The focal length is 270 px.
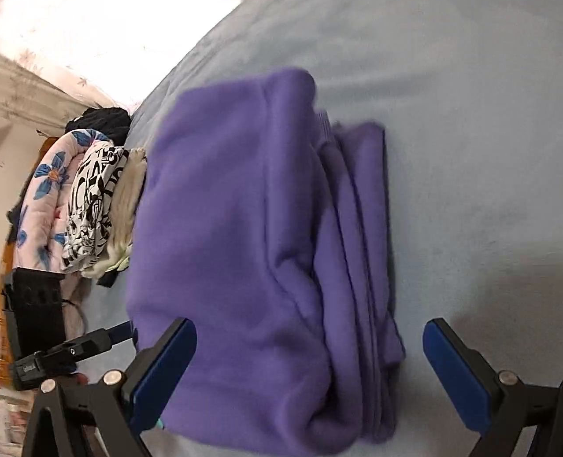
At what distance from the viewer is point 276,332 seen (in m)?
0.148

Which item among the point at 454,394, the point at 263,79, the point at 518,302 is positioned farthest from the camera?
the point at 263,79

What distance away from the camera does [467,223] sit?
138mm

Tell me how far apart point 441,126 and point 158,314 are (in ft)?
0.836

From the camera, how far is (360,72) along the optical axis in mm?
244

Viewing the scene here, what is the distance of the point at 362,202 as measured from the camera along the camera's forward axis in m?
0.184

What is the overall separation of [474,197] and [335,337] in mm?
124

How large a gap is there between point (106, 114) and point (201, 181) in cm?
133.5

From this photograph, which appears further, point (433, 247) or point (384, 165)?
point (384, 165)

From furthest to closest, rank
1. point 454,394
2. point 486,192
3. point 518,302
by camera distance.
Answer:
point 486,192 > point 518,302 > point 454,394

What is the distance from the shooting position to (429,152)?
0.557 ft

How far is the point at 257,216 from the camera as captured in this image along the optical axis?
171 mm

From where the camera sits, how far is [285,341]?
0.474 ft

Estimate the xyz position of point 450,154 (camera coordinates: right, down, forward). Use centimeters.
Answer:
(11.7, -5.4, 15.8)

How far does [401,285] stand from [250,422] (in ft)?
0.410

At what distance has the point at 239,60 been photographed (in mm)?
466

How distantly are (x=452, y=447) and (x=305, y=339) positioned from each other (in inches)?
4.58

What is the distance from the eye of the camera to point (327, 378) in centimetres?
13.0

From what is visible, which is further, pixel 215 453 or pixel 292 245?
pixel 215 453

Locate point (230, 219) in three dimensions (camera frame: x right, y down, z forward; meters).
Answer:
(-0.033, -0.006, 0.175)

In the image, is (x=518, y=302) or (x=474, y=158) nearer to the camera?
(x=518, y=302)

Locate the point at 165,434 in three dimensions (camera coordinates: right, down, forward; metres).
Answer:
(-0.171, 0.278, 0.266)

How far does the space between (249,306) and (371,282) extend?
0.077 metres
